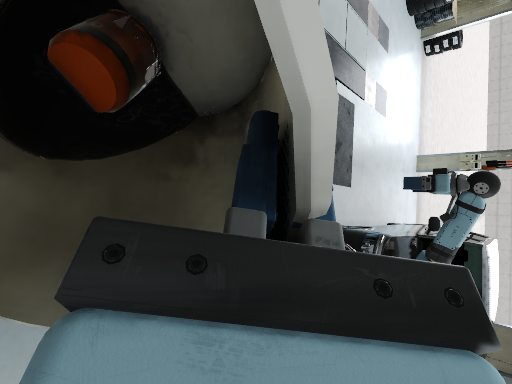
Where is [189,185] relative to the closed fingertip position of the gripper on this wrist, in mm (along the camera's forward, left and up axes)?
(106, 64, -15)

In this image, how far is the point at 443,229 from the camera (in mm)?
847

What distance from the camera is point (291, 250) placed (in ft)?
0.23

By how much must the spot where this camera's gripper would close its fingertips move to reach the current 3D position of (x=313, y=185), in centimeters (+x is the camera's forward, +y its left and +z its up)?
(-5.6, -0.6, -1.9)

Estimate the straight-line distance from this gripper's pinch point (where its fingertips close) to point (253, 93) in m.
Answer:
0.17

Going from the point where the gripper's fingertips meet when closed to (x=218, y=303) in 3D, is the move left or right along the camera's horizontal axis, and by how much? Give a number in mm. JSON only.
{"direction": "left", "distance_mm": 16}

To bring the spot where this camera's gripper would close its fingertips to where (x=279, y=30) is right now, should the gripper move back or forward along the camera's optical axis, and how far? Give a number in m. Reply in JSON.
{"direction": "back", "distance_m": 0.079}

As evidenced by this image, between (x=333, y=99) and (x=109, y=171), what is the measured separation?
0.761 feet

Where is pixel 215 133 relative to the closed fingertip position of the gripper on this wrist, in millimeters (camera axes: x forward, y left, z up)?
(153, 49, 38)

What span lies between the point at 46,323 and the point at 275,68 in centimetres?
22.1

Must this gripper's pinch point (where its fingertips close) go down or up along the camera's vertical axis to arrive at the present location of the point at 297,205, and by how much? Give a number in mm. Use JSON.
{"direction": "down", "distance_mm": 24}

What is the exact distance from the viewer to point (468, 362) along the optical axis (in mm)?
59

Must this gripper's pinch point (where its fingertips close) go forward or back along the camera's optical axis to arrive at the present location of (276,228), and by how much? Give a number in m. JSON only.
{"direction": "back", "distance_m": 0.024}

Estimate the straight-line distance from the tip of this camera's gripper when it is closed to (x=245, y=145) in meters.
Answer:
0.03

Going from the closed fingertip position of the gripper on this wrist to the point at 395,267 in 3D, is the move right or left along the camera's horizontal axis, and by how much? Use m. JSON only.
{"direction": "right", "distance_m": 0.026}

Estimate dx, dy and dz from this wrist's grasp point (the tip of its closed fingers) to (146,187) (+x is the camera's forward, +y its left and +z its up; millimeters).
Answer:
(112, 102, -16)

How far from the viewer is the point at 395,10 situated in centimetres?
643.0

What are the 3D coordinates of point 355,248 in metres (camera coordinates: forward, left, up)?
(3.041, -1.064, -0.604)

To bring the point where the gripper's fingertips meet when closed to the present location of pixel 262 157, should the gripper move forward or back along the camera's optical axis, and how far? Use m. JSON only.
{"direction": "back", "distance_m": 0.034}

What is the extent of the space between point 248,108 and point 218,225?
0.14m
